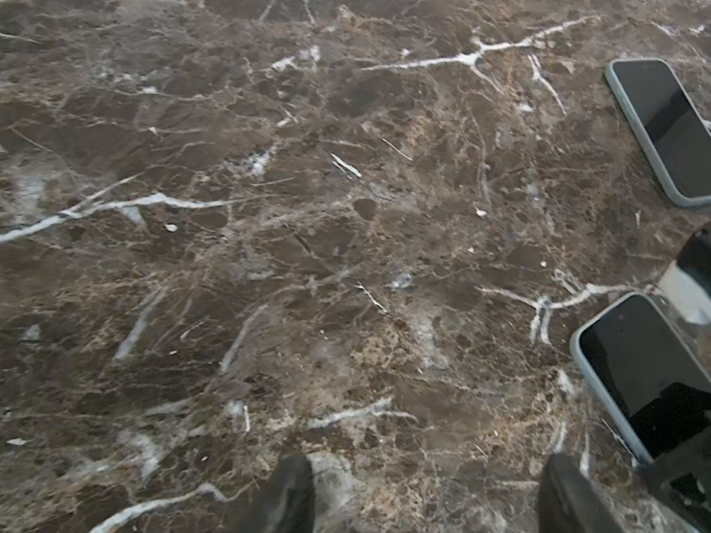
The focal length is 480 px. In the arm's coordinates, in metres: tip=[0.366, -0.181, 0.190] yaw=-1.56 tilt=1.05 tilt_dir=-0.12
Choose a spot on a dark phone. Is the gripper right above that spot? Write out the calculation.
Dark phone: at (654, 381)
Going straight down, the gripper lands at: (341, 519)
Error right in the picture ≈ 0.198 m
Error up in the picture ≈ 0.072 m
Picture right, in the arm's axes = (cos(yaw), sin(yaw)) = (cos(-1.56), sin(-1.56)) = (0.011, -1.000)
Picture up, in the arm's axes = (-sin(yaw), cos(yaw)) = (1.000, 0.011)
Move = error right × picture right + error up × picture up = 0.198 × (0.011, -1.000) + 0.072 × (1.000, 0.011) = (0.074, -0.197) m
Target = tip + move = (0.366, -0.181) + (0.074, -0.197) = (0.440, -0.378) m
Length of the move = √(0.074² + (-0.197)²) = 0.210 m
Lined up (within 0.02 m)? 0.210 ≥ 0.02, so no
